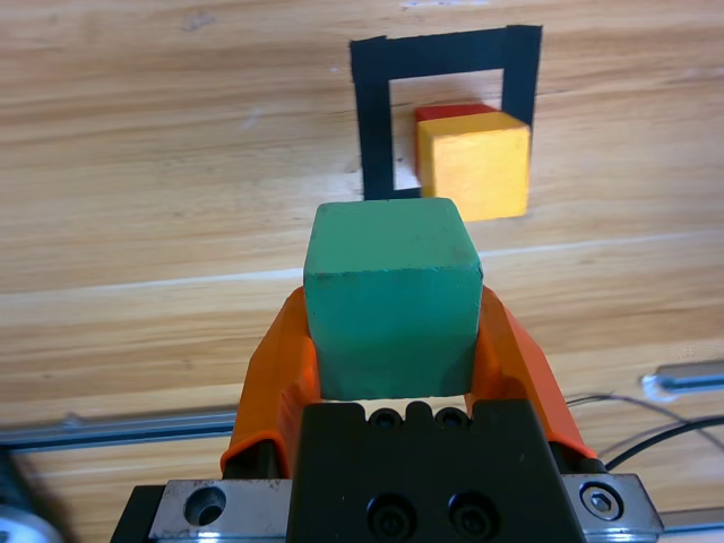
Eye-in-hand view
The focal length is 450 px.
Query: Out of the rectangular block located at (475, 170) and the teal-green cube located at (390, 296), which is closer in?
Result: The teal-green cube
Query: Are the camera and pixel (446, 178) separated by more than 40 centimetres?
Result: No
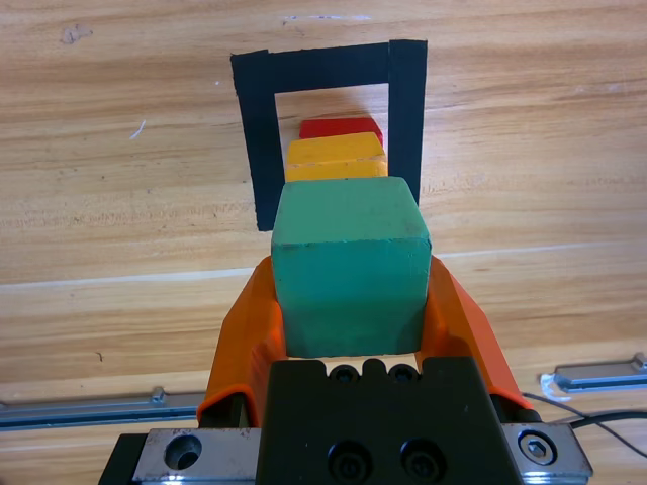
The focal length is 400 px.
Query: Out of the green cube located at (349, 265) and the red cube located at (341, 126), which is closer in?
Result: The green cube
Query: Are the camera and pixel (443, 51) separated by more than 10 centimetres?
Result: Yes
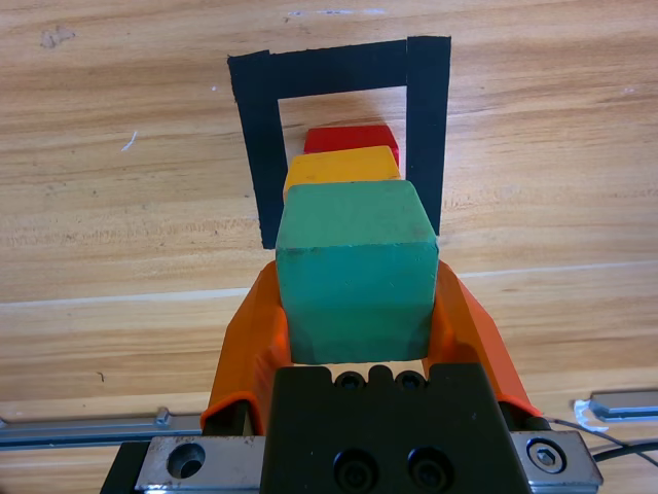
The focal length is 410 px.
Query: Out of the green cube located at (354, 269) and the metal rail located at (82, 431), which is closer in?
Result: The green cube
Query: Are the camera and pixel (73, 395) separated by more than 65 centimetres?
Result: No
